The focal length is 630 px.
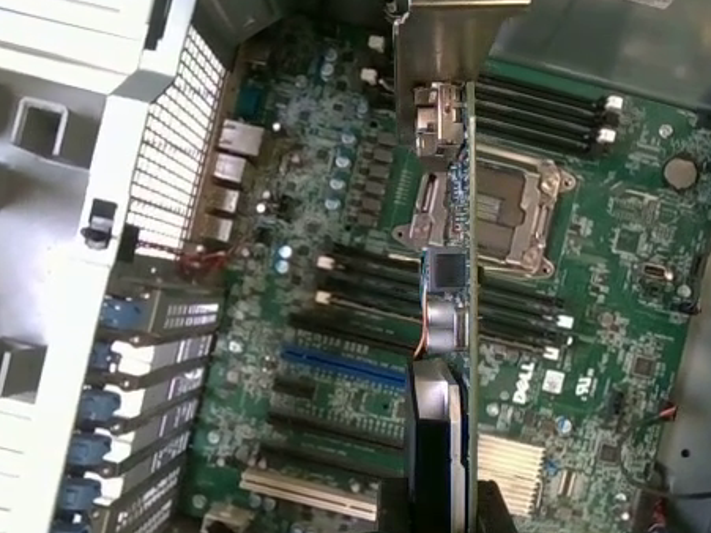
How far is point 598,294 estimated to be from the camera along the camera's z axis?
37.8 centimetres

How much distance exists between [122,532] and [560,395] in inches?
10.13

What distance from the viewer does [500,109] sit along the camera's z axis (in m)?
0.385

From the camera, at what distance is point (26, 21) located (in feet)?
1.406

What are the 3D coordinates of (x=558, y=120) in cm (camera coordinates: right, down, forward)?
(12.5, -8.9, 38.2)

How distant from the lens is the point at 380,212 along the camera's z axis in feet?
1.268

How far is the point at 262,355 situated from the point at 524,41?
0.795 ft

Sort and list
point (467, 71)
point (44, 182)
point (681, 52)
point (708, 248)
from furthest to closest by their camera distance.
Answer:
point (44, 182)
point (708, 248)
point (681, 52)
point (467, 71)

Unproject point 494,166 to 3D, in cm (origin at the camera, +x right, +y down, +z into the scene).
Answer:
(8.5, -6.1, 38.1)

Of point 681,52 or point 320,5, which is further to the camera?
point 320,5

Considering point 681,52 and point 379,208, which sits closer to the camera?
point 681,52

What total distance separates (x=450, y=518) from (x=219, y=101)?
0.288 m

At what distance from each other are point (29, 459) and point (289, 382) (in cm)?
16.6

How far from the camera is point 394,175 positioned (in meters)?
0.387

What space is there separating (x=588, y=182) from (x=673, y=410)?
0.484 ft

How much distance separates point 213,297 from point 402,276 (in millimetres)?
113

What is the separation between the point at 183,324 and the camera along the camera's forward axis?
0.324 metres

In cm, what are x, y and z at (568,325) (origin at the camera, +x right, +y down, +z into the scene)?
(12.6, 3.5, 36.1)

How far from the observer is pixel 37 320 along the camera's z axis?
41.6 cm

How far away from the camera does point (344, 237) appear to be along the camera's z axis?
388mm

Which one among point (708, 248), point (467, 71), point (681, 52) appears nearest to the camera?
point (467, 71)

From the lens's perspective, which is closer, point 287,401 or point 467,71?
point 467,71

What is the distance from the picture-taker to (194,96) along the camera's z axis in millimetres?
323
